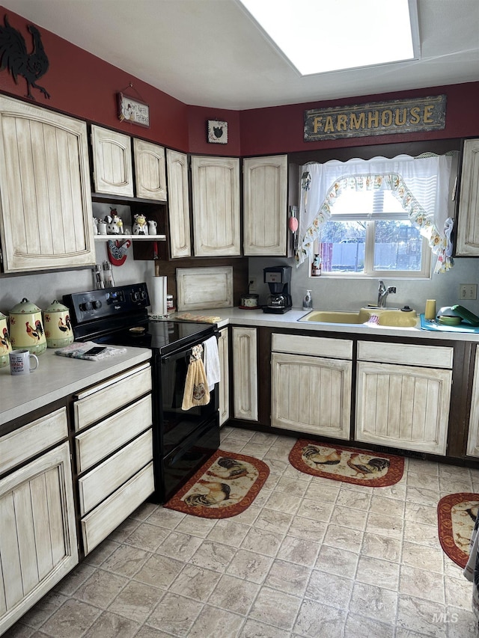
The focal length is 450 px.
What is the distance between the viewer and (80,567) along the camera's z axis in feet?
6.81

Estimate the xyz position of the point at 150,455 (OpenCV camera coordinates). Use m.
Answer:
(-0.49, 0.74, 2.45)

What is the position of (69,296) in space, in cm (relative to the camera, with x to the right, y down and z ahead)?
(-96, -13, 255)

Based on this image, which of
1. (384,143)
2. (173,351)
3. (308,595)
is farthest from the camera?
(384,143)

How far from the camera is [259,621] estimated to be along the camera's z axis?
1778 millimetres

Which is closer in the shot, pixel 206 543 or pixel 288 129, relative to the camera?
pixel 206 543

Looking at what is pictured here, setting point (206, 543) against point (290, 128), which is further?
point (290, 128)

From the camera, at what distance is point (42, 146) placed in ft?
6.91

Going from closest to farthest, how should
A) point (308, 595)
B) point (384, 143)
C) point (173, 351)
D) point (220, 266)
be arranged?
point (308, 595) → point (173, 351) → point (384, 143) → point (220, 266)

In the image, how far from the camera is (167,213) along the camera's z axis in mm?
3076

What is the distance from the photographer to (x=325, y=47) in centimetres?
233

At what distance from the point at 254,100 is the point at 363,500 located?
2744mm

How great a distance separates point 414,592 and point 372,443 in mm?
1254

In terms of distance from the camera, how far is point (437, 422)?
2.91m

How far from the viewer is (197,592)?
1.93 metres

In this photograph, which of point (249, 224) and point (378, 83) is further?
point (249, 224)

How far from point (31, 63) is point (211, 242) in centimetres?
167

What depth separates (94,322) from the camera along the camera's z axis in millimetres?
2701

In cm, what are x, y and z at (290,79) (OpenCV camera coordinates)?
(31, -148, 277)

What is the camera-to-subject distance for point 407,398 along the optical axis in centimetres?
296

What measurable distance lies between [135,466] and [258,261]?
6.96ft

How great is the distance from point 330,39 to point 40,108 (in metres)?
1.43

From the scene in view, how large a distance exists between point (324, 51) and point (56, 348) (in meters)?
2.12
